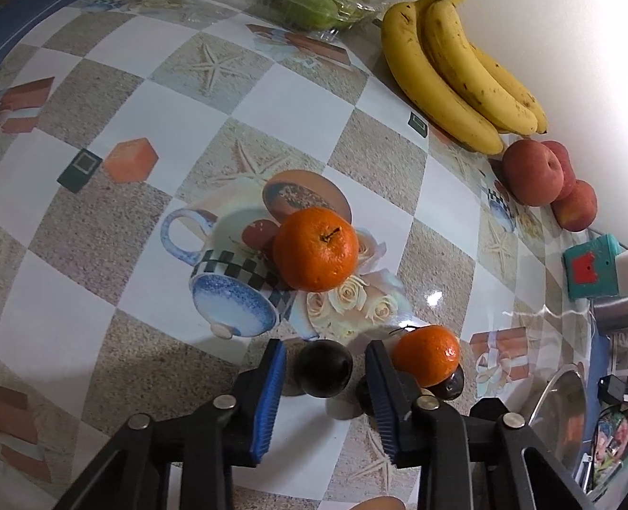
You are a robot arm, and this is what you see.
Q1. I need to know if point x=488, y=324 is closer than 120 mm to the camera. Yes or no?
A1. no

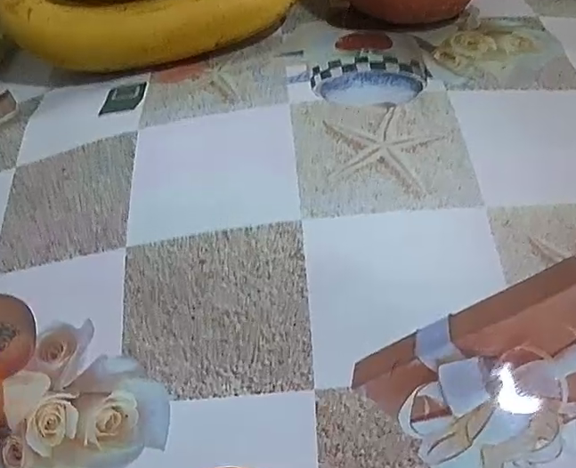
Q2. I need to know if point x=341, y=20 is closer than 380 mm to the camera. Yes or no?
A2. yes

